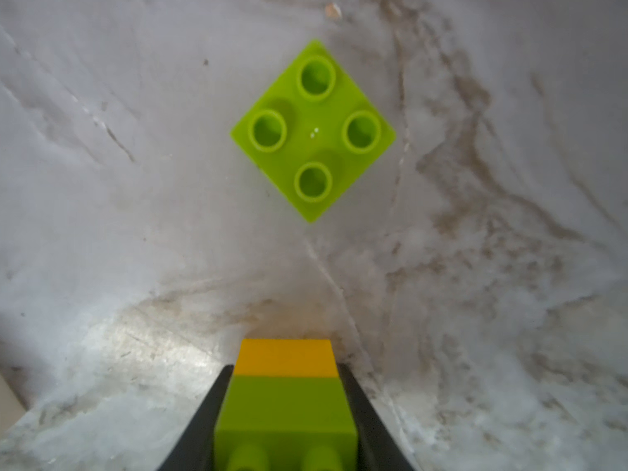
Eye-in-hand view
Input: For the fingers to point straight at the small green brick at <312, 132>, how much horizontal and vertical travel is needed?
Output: 0.6 cm right; 7.5 cm up
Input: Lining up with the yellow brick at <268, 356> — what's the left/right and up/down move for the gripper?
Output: 0.6 cm left; 1.3 cm up
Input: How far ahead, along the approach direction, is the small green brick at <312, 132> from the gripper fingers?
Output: 1.1 cm
